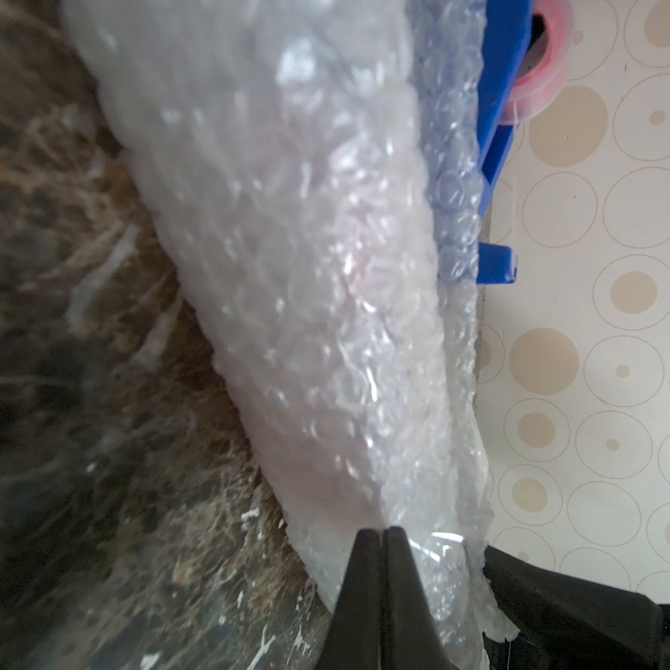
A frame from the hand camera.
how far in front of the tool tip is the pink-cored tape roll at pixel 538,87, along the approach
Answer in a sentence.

The remaining forward travel before the fingers are even with the pink-cored tape roll at pixel 538,87 is 115 millimetres.

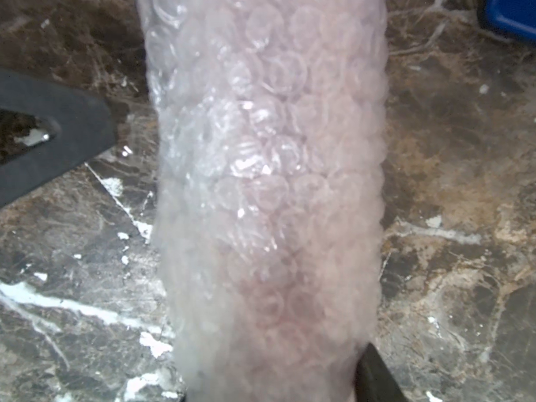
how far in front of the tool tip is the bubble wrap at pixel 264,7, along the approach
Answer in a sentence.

The remaining forward travel before the fingers are even with the bubble wrap at pixel 264,7 is 13 millimetres.

